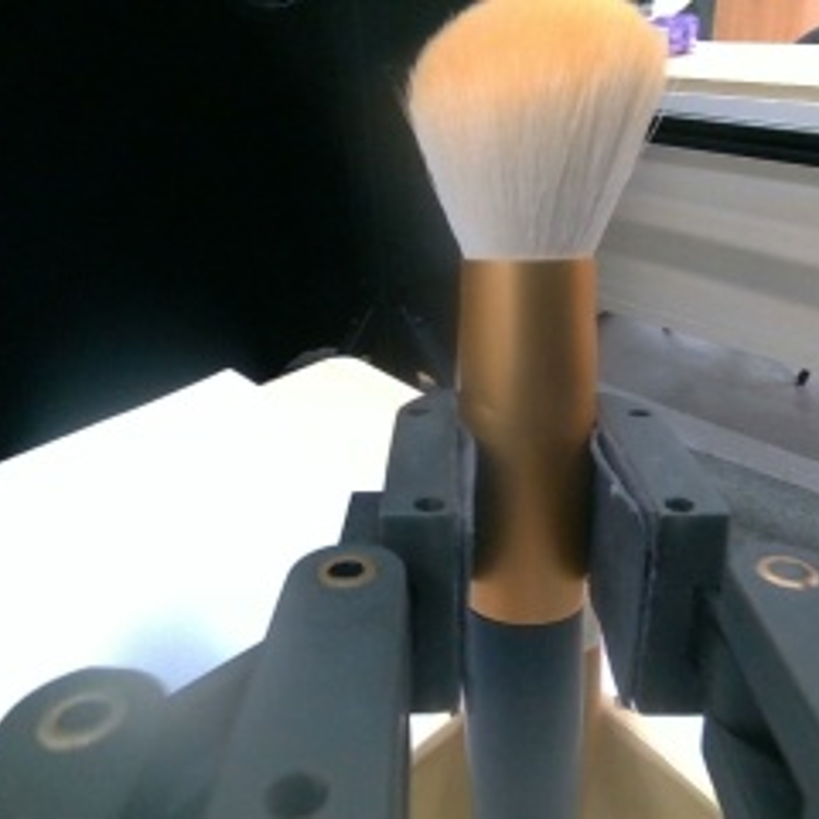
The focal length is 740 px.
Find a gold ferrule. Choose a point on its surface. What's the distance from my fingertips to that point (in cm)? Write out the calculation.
Where the fingertips would meet: at (514, 450), depth ≈ 11.2 cm
Gold ferrule: at (513, 400), depth ≈ 8.5 cm
Ahead = object depth - fingertip depth = 8.5 - 11.2 = -2.7 cm
Right of the fingertips ≈ -0.2 cm
Down from the fingertips ≈ -0.7 cm
Straight-line distance = √(ahead² + right² + down²) = √((-2.7)² + (-0.2)² + (-0.7)²) = 2.8 cm
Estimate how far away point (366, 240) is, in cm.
111.8
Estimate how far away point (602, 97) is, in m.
0.078
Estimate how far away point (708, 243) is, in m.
1.384
